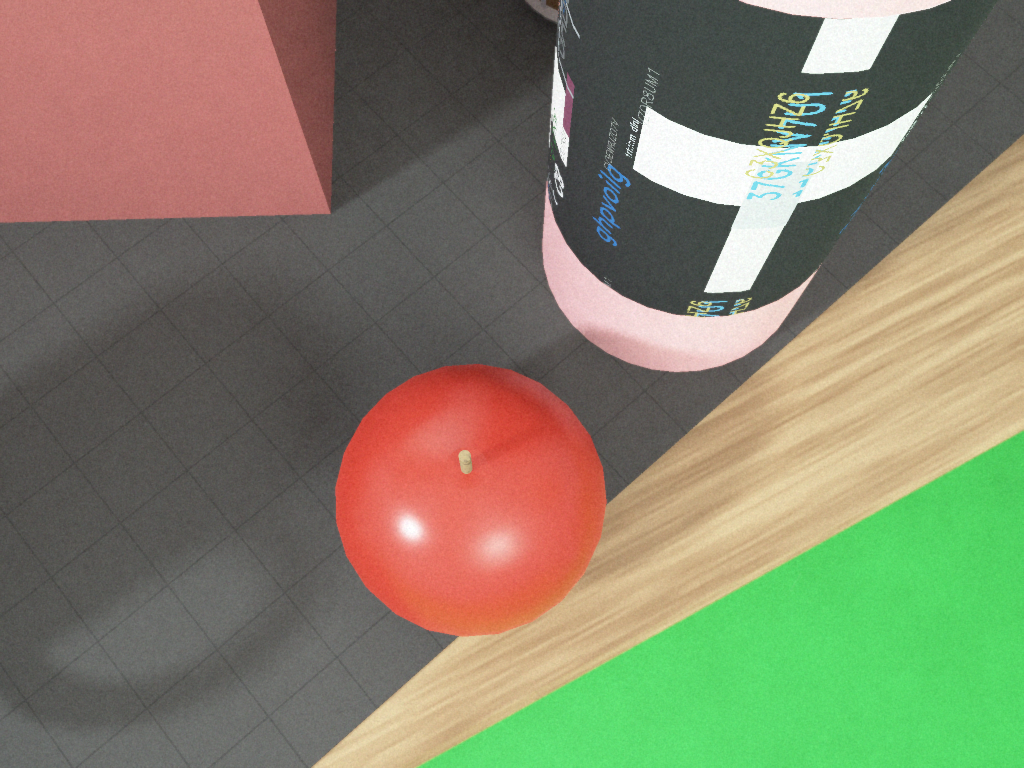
The depth at the spot at 743,44 is 154 millimeters.
The depth at the spot at 466,402 is 226 millimeters.
The depth at the spot at 430,382 is 233 millimeters.
The depth at the spot at 350,454 is 233 millimeters.
The depth at the spot at 355,53 is 321 millimeters.
The depth at the spot at 924,37 is 154 millimeters.
Along the camera's viewing axis, the spot at 170,734 is 256 millimeters out.
A straight line from the spot at 355,53 to the spot at 743,44 would be 194 millimeters long.
